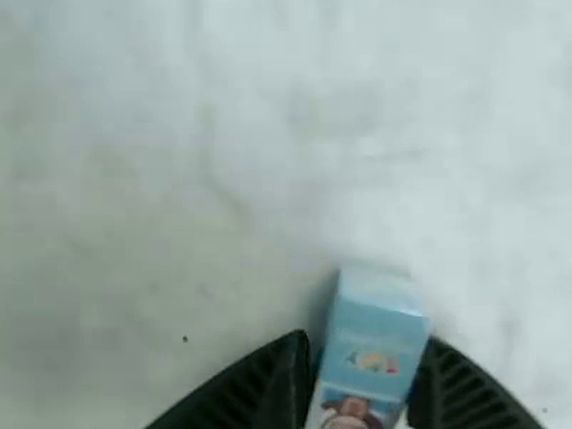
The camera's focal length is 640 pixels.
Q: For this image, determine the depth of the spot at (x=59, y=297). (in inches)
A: Approx. 5.9 inches
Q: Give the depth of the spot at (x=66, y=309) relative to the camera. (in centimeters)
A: Approx. 15.2 centimeters
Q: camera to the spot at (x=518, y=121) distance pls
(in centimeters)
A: Approx. 13.3 centimeters
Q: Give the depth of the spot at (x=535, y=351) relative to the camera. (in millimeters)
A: Approx. 145 millimeters
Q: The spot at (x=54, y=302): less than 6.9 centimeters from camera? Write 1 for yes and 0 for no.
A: 0
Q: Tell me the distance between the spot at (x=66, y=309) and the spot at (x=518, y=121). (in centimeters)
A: Approx. 10.9 centimeters
